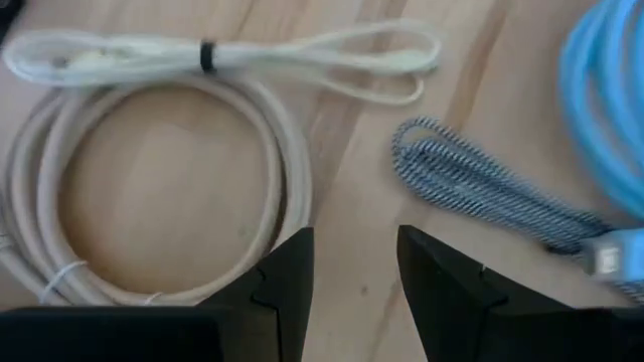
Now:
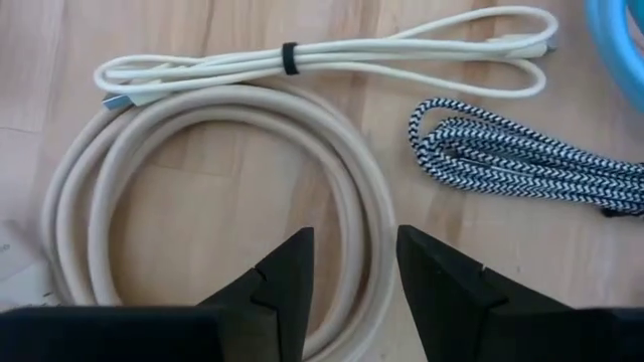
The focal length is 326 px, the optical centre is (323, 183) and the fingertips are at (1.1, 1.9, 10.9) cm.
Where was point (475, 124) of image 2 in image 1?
[446, 145]
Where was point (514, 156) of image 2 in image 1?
[474, 179]
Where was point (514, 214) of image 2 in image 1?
[470, 234]
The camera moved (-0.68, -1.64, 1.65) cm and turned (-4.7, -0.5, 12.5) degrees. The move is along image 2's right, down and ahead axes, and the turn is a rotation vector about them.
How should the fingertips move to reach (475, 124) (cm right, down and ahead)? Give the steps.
In image 1: (446, 145)
Lens distortion: small
With the camera's turn undone = (446, 145) rotated by (4.7, 0.5, -12.5) degrees = (437, 91)
Disparity in x = 437 - 475 = -38 px
Pixels from centre = 437 - 323 = 114 px
Depth = (focal length · move right - pixels from centre · move ahead) / disparity = (326 · (-0.68) - 114 · 1.65) / (-38) = (-221.68 - 188.1) / (-38) = -409.78 / (-38) = 10.8 cm
Right of the camera = (x - centre x) · depth / focal length = (475 - 323) · 10.8 / 326 = 5.0 cm
Down from the camera = (y - centre y) · depth / focal length = (124 - 183) · 10.8 / 326 = -2.0 cm
From the fingertips = (right, down, depth) - fingertips = (5.0, -2.0, 10.8) - (1.1, 1.9, 10.9) = (3.9, -3.9, -0.1) cm
Between the fingers? no
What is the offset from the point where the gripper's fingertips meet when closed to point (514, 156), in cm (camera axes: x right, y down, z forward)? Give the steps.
In image 1: (474, 179)
Lens distortion: small
With the camera's turn undone = (474, 179) rotated by (4.7, 0.5, -12.5) degrees = (471, 119)
Disparity in x = 471 - 514 = -43 px
Pixels from centre = 471 - 323 = 148 px
Depth = (focal length · move right - pixels from centre · move ahead) / disparity = (326 · (-0.68) - 148 · 1.65) / (-43) = (-221.68 - 244.2) / (-43) = -465.88 / (-43) = 10.8 cm
Right of the camera = (x - centre x) · depth / focal length = (514 - 323) · 10.8 / 326 = 6.3 cm
Down from the camera = (y - centre y) · depth / focal length = (156 - 183) · 10.8 / 326 = -0.9 cm
From the fingertips = (right, down, depth) - fingertips = (6.3, -0.9, 10.8) - (1.1, 1.9, 10.9) = (5.2, -2.8, -0.1) cm
Between the fingers? no
